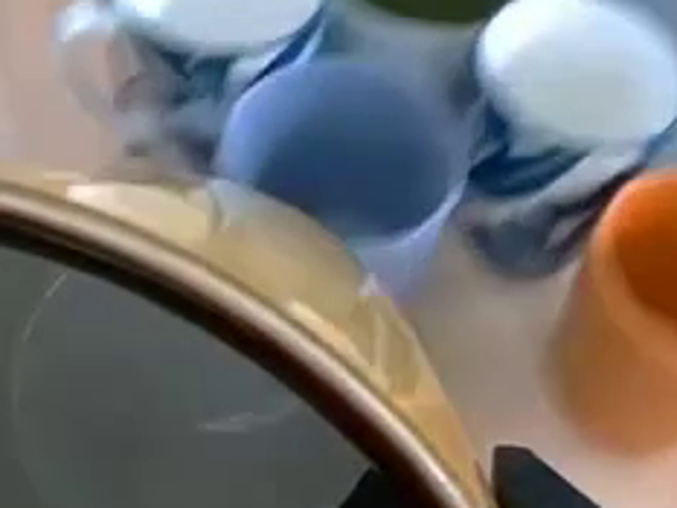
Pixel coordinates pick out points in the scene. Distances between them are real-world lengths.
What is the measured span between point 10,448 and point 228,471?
34 mm

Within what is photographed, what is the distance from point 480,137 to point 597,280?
7.6 centimetres

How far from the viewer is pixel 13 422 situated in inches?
5.69

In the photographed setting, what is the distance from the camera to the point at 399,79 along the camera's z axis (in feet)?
1.211

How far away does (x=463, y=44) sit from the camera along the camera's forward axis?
0.393m

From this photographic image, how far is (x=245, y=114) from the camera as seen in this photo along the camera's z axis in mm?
354

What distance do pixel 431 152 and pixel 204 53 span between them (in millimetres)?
92

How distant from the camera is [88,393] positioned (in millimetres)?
146

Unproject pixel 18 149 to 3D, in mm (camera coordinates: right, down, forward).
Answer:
(-171, -55, 518)

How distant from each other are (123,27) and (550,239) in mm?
191

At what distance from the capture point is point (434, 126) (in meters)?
0.363

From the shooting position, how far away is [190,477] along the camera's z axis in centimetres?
14.6

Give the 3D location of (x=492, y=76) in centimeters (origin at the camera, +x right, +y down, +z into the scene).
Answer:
(5.8, -6.6, 36.1)

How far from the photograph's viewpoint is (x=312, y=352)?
0.067 metres

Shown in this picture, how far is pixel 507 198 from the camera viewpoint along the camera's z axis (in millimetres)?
380

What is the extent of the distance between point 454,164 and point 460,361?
10.2 cm

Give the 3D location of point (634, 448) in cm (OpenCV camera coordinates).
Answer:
(12.5, 8.2, 38.7)
